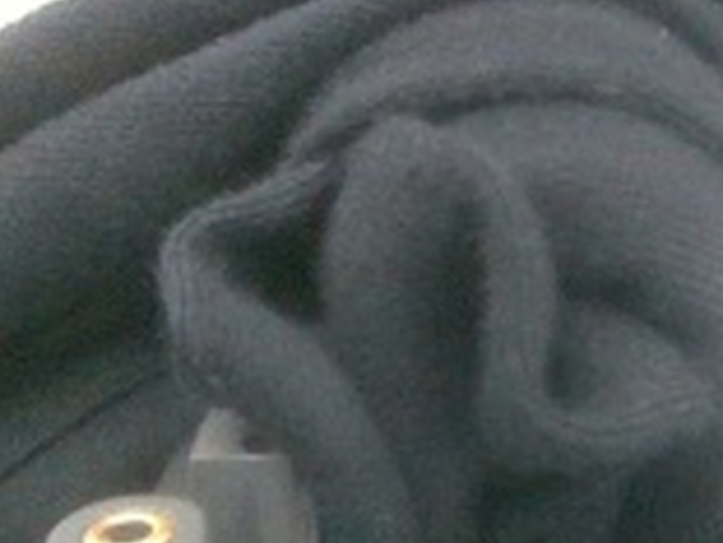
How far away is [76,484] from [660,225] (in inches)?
2.18

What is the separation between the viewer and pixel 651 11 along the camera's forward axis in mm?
91

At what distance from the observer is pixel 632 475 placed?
0.256 feet

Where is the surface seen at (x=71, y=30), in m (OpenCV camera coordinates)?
(-0.025, -0.021, 0.091)

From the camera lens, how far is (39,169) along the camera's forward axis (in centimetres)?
8.6

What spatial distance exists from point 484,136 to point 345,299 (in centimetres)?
1.7

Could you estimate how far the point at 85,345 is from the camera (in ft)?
0.302

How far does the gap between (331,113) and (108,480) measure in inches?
1.50

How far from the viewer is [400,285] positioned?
76 millimetres

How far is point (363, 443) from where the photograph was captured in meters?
0.076

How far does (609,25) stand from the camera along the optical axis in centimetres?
8.8

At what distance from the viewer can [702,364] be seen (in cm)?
7.6

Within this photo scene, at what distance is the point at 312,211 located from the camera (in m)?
0.081

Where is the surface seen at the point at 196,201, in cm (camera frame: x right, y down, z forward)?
(-1.4, -0.6, 8.7)

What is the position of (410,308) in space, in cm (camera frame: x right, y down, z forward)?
(0.4, 0.3, 7.7)

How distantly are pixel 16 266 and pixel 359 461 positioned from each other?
0.034 m
